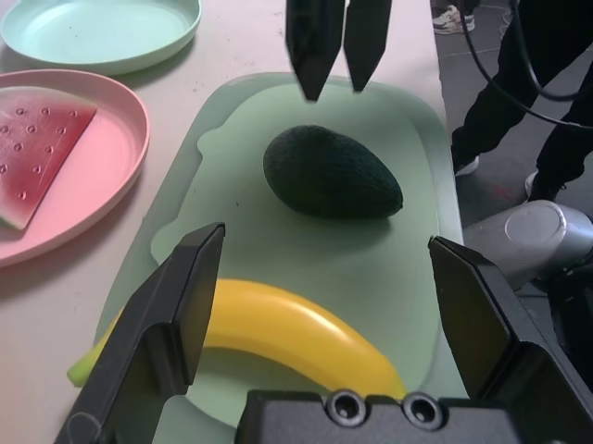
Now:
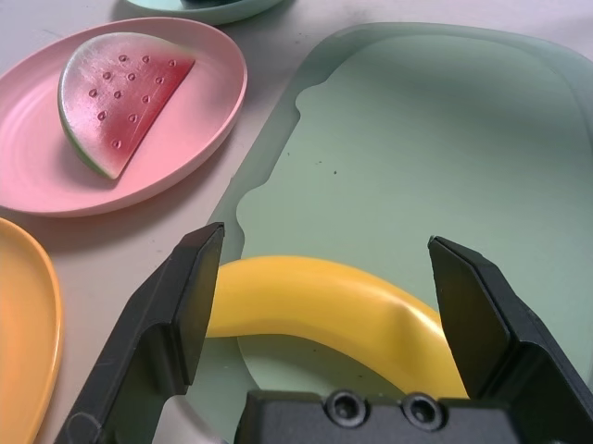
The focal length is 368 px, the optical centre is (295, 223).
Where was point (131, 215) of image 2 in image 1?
[43, 263]
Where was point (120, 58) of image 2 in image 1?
[18, 112]
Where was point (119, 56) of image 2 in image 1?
[16, 110]
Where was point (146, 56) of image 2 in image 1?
[45, 109]
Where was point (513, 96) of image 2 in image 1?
[376, 132]
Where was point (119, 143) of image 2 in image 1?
[23, 194]
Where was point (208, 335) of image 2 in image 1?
hidden
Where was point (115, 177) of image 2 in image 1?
[22, 227]
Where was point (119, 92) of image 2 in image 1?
[19, 144]
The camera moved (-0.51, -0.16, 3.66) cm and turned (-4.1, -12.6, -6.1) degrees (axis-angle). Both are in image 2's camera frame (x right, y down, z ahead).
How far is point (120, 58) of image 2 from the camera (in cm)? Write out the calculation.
In image 1: (18, 112)
Lens distortion: small
With the camera's turn undone = (18, 112) rotated by (4.1, 12.6, 6.1) degrees = (136, 76)
Parallax in y = 76 − 58 = 18 px
Pixels from centre = 76 − 223 = -147 px
Depth = (focal length × move down − pixels from centre × move ahead) ÷ parallax = (368 × (-0.16) − (-147) × 3.66) ÷ 18 = (-58.88 − (-538.02)) ÷ 18 = 479.14 ÷ 18 = 26.6 cm
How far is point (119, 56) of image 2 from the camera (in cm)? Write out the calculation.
In image 1: (16, 110)
Lens distortion: small
With the camera's turn undone = (16, 110) rotated by (4.1, 12.6, 6.1) degrees = (134, 74)
Parallax in y = 74 − 56 = 18 px
Pixels from centre = 74 − 223 = -149 px
Depth = (focal length × move down − pixels from centre × move ahead) ÷ parallax = (368 × (-0.16) − (-149) × 3.66) ÷ 18 = (-58.88 − (-545.34)) ÷ 18 = 486.46 ÷ 18 = 27.0 cm
